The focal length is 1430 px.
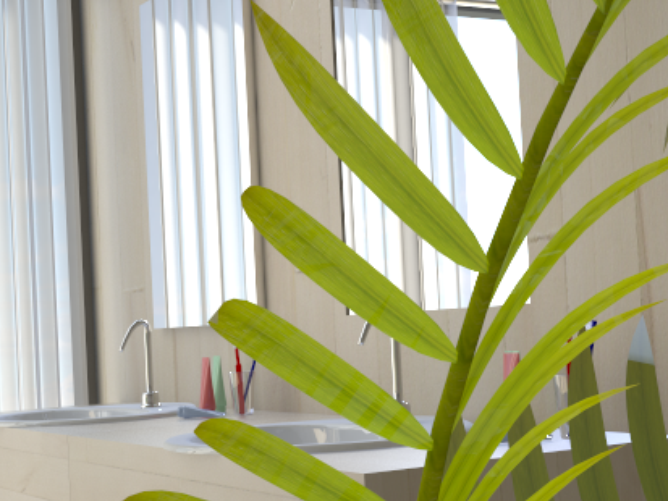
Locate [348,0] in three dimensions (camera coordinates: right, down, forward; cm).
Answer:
(3, -51, 293)

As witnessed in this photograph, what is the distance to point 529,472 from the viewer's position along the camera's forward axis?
0.62m

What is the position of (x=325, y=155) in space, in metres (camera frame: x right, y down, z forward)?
(-0.02, -0.20, 3.02)

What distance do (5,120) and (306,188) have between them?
1.38 m

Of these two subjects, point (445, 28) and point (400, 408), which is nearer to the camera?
point (445, 28)

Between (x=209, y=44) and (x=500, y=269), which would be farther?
(x=209, y=44)

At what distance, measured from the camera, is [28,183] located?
13.7 ft

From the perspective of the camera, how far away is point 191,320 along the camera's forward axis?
3.63 metres

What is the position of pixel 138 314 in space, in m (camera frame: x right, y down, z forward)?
(-0.54, 0.18, 4.03)

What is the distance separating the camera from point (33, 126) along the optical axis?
4233 mm

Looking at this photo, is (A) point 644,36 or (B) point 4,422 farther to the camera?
(B) point 4,422

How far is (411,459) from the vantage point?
1.95m

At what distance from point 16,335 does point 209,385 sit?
3.55ft

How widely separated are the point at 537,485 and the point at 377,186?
287 millimetres

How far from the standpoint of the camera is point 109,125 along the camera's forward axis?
4208 mm

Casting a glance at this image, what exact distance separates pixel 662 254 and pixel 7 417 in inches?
78.6

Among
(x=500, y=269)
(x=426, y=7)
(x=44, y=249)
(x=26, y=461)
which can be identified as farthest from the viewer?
(x=44, y=249)

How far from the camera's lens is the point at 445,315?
2620 mm

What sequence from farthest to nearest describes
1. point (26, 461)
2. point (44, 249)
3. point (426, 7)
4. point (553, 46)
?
point (44, 249) → point (26, 461) → point (553, 46) → point (426, 7)

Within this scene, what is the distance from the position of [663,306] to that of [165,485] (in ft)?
2.91

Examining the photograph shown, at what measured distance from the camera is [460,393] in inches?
16.9

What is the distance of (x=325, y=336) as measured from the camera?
120 inches

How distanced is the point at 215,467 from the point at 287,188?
108cm
